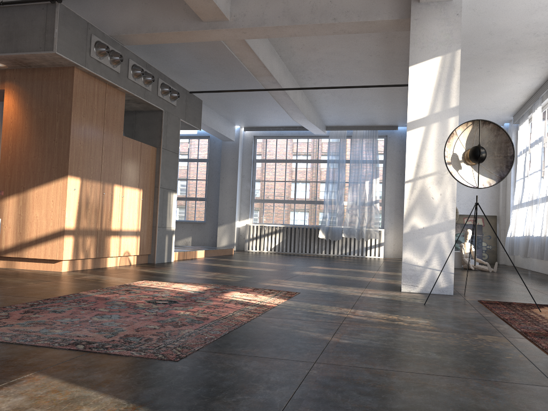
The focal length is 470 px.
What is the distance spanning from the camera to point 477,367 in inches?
93.9

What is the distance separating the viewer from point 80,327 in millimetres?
2897

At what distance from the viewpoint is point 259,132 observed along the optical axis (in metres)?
15.4

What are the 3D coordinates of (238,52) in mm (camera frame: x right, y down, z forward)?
(-895, -2621, 7588)

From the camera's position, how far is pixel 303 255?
13.6m

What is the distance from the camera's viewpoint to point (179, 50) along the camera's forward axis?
29.1 ft

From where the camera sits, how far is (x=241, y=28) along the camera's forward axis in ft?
20.9

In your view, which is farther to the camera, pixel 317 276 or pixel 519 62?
pixel 519 62

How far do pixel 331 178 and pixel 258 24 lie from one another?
28.5 ft

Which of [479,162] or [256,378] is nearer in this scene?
[256,378]

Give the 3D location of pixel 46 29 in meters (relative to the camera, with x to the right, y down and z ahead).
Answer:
(-3.04, -2.29, 5.80)

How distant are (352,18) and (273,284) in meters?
3.51

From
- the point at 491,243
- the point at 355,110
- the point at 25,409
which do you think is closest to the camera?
the point at 25,409

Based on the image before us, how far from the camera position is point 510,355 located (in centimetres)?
267

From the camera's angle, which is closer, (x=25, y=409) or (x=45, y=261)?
(x=25, y=409)

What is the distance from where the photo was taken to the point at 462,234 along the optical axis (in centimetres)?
1378

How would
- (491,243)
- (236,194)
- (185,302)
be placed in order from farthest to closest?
(236,194) → (491,243) → (185,302)

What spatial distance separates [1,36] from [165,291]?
4085 mm

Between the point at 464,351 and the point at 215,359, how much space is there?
1.41 metres

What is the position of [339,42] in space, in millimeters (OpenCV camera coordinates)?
(781, -3004, 8189)

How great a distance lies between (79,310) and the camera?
11.3 feet

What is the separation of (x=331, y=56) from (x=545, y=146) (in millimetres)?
5413

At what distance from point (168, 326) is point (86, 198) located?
13.9 ft
